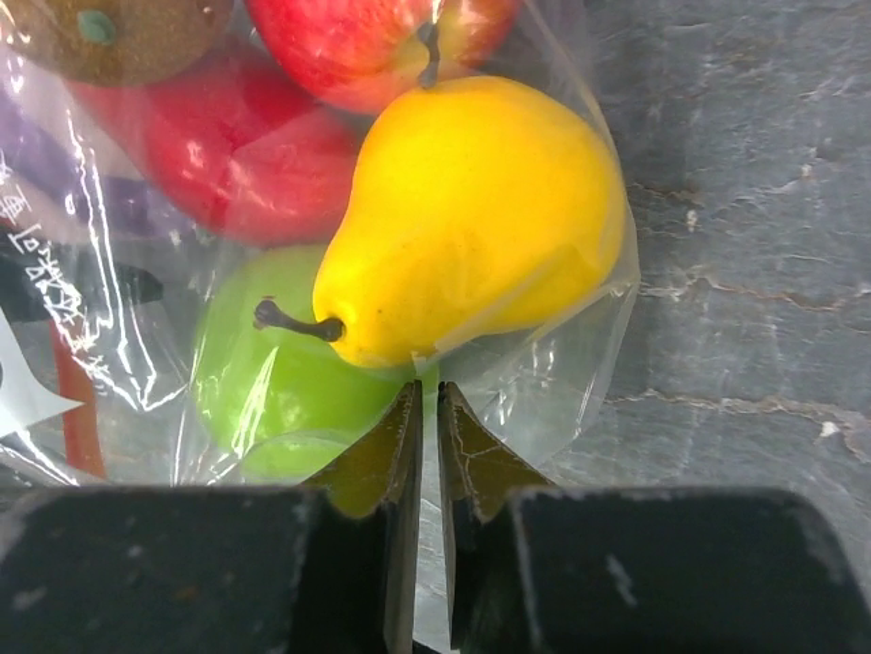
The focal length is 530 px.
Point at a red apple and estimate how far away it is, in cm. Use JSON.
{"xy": [358, 53], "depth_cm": 15.1}
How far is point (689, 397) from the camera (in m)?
0.179
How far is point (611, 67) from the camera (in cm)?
16.8
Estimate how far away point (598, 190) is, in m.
0.135
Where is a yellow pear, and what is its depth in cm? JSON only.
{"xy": [482, 228], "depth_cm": 12.8}
